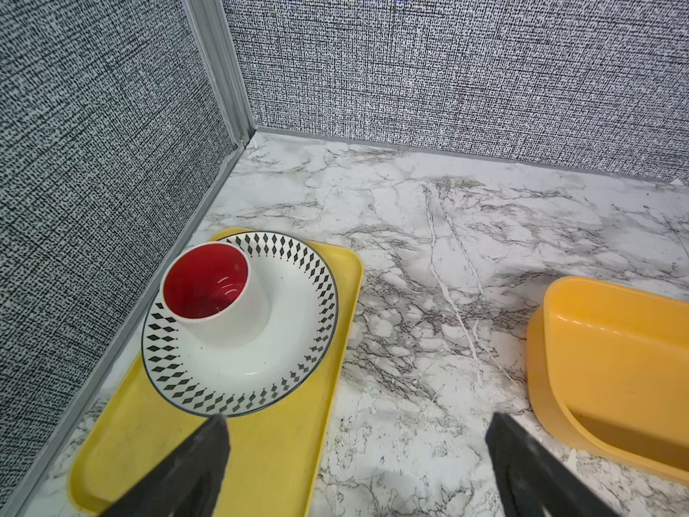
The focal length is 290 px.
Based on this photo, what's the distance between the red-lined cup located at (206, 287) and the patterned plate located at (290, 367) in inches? About 4.7in
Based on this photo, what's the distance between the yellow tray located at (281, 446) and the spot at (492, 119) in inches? About 21.8in
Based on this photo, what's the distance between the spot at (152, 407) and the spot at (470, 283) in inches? About 14.8in
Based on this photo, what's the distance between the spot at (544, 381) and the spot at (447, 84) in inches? About 17.1in
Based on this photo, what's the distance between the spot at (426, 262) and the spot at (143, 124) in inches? About 16.1in
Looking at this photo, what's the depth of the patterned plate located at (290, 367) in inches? About 11.8in
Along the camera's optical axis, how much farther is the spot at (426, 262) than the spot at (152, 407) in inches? About 3.8in
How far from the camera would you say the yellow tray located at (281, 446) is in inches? About 10.7in
